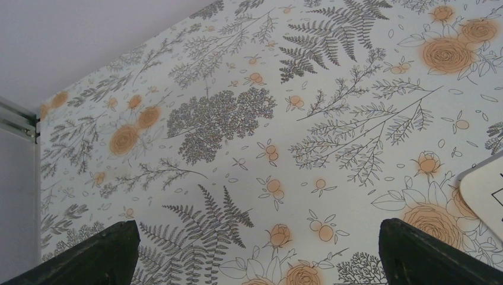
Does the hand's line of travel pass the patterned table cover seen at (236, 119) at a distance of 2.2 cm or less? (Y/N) N.
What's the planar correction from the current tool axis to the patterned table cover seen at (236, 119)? 2.2 cm left, 2.6 cm down.
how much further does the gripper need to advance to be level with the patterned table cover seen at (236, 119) 19.5 cm.
